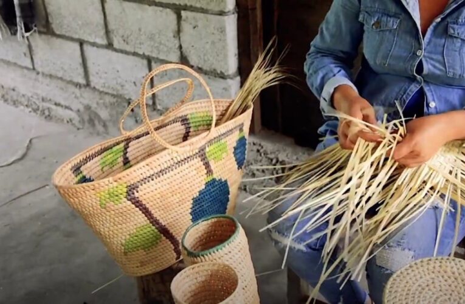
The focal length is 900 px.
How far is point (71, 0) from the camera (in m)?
3.14
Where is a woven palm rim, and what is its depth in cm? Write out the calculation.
Position in the image: (213, 248)
Edges: (183, 248), (238, 222)
Span in the image = √((238 − 183)² + (248 − 222)²) = 61 px
Actual span ≈ 12.5 cm
Depth = focal length × actual span / span in the image = 900 × 12.5 / 61 = 184.4 cm
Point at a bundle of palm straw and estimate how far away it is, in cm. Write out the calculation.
Position in the image: (258, 81)
Edges: (221, 123), (285, 48)
Span in the image = √((285 − 221)² + (123 − 48)²) = 99 px
Actual span ≈ 24.7 cm
Depth = focal length × actual span / span in the image = 900 × 24.7 / 99 = 224.5 cm
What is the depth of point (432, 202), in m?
1.78
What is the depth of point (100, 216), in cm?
190.2
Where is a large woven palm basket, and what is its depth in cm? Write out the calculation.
Position in the image: (158, 179)
Edges: (96, 233), (251, 109)
Span in the image = √((251 − 96)² + (233 − 109)²) = 198 px
Actual span ≈ 44.0 cm
Depth = focal length × actual span / span in the image = 900 × 44.0 / 198 = 200.0 cm
